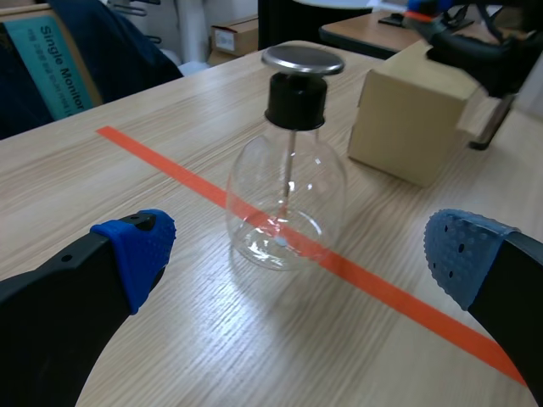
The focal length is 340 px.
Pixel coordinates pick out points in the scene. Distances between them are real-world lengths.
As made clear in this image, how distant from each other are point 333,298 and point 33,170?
13.35 inches

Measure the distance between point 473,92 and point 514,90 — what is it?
33 mm

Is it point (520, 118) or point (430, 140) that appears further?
point (520, 118)

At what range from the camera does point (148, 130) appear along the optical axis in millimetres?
425

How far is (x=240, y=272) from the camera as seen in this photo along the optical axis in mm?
266

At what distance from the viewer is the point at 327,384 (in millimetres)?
206

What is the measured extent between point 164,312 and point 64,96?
426 millimetres

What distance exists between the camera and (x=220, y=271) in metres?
0.266

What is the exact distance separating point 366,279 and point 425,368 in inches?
2.94

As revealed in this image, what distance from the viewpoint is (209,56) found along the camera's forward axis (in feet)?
7.760

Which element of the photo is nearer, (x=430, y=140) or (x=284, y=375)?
(x=284, y=375)

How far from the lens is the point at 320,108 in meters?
0.206

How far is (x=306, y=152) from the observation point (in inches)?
8.77

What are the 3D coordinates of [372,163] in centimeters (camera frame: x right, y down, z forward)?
(11.1, -5.4, 38.0)

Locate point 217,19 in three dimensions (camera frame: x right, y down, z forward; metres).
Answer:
(-0.396, -1.338, 2.306)

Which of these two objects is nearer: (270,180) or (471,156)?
(270,180)

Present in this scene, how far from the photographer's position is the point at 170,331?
8.93 inches

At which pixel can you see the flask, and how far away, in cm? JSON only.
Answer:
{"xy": [287, 182], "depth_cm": 22.7}
